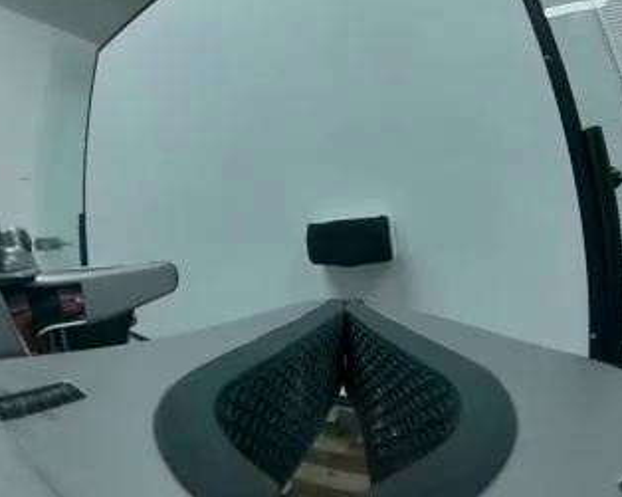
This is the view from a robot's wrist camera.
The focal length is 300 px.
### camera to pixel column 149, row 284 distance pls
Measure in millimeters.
193 mm, roughly.

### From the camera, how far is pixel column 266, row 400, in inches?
Maybe 3.2 in.

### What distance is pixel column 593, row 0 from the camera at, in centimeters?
69.1 cm or so.

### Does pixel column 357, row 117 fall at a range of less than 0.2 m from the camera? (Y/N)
N

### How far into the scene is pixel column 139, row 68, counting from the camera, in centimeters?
About 61.7 cm from the camera.

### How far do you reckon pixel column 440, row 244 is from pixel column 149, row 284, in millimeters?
The distance is about 283 mm.

